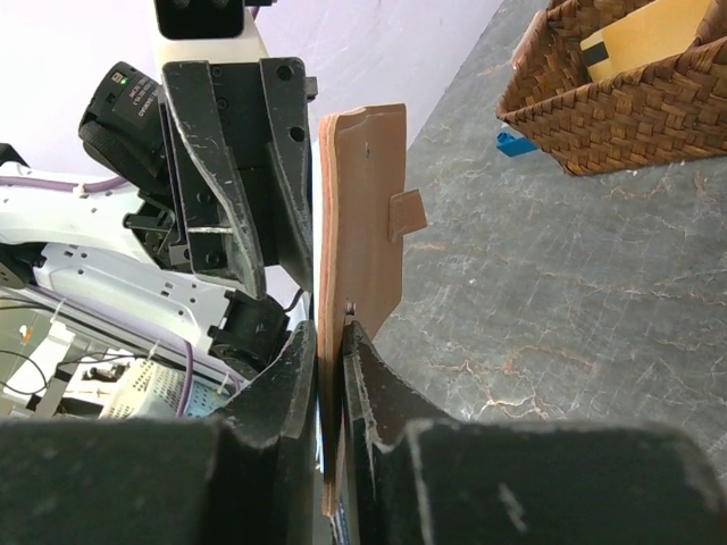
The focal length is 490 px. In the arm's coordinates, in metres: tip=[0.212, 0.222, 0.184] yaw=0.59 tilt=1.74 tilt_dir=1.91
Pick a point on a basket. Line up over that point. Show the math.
Basket: at (721, 101)
Spot straight below the gripper: (683, 514)
Offset right in the image ≈ 0.134 m
Offset up in the image ≈ 0.122 m
Image right, in the arm's axes = (cos(yaw), sin(yaw)) = (cos(0.59), sin(0.59)) = (0.831, 0.556)
Image up, in the arm's axes = (-sin(yaw), cos(yaw)) = (-0.556, 0.831)
Move = offset right * image right + offset up * image up = 0.134 * (0.831, 0.556) + 0.122 * (-0.556, 0.831) = (0.044, 0.176) m
Target = tip + move = (0.212, 0.222) + (0.044, 0.176) = (0.256, 0.398) m
Length of the move = sqrt(0.044^2 + 0.176^2) = 0.181 m
Lined up to begin with (within 0.02 m)? 0.181 >= 0.02, so no
